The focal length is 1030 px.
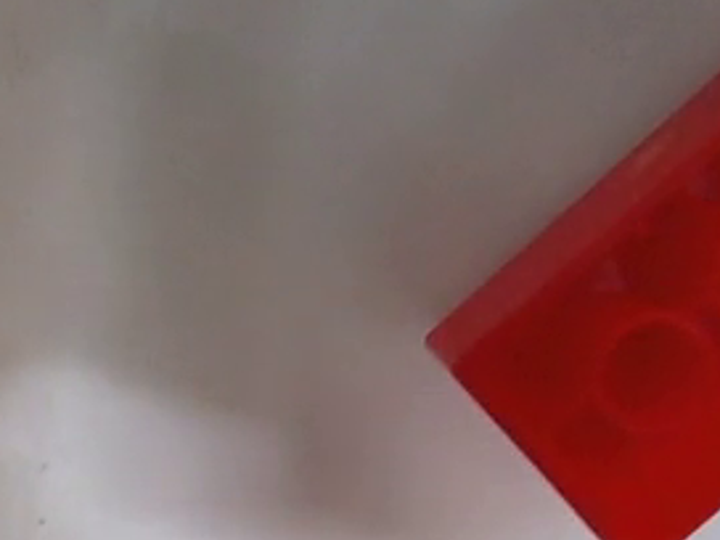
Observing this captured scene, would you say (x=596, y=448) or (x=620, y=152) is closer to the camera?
(x=596, y=448)

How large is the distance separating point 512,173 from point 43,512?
0.235 ft

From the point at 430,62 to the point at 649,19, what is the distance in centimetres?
2.6

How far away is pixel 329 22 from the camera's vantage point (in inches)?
4.91

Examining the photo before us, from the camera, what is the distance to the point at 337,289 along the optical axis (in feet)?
0.417

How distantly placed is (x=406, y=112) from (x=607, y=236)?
1.21 inches

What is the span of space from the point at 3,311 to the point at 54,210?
0.015 m

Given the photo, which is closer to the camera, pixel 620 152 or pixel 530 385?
pixel 530 385

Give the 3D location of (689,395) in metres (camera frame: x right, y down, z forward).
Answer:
(0.034, 0.013, 0.108)

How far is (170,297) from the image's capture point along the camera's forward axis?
125 mm

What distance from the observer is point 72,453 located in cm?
12.6

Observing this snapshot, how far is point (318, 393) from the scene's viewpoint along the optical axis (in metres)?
0.128

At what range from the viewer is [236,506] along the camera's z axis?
128mm

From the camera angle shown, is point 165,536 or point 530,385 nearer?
point 530,385

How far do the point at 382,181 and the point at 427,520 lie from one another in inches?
1.70

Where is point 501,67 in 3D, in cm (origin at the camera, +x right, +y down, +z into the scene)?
(1.6, -2.3, 12.7)

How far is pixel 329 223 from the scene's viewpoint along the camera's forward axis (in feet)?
0.415

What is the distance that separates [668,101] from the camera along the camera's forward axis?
12.9 cm

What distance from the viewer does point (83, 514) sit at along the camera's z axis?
12.7 cm

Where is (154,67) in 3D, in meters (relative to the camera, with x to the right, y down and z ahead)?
(-0.024, -0.023, 0.123)

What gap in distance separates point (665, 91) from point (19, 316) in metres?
0.083
